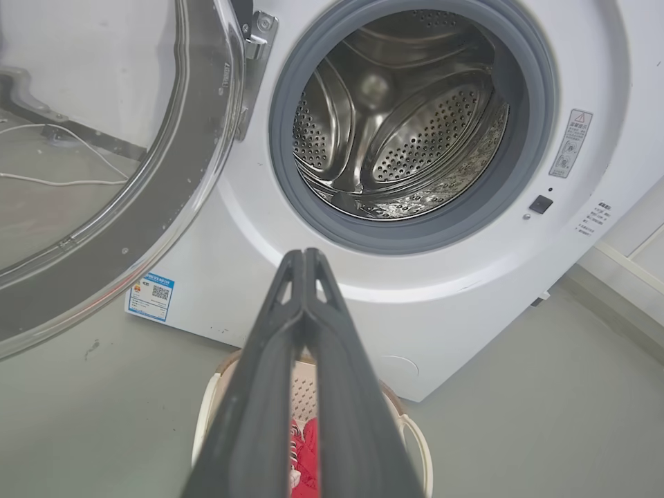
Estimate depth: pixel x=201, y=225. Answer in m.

0.477

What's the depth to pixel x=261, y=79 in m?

0.385

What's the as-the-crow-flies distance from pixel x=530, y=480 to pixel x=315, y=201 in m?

0.751

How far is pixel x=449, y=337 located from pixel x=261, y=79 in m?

0.500

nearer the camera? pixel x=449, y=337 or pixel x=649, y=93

pixel x=649, y=93

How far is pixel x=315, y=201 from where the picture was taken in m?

0.488

